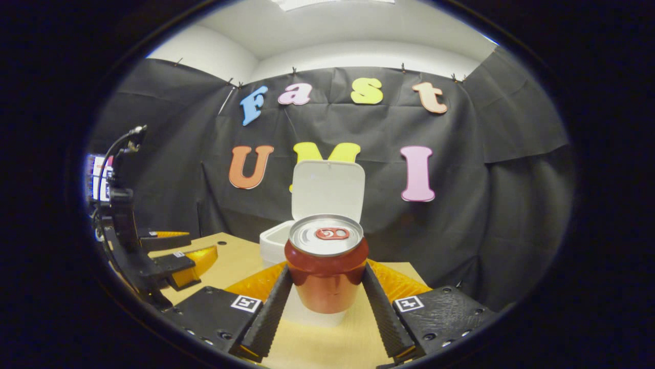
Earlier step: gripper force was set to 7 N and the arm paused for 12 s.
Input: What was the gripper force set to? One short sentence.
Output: The gripper force was set to 7 N.
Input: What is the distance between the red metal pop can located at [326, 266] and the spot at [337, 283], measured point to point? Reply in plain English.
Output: Roughly 2.2 centimetres.
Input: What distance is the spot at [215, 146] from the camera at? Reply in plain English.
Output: Looks like 93.6 centimetres.
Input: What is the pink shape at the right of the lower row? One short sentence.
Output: It is a letter I.
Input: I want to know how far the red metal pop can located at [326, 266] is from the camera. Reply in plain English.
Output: Depth: 9.5 centimetres.
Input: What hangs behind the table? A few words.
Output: Black fabric with colorful letters
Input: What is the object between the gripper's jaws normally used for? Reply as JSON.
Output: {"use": "holding a drink"}
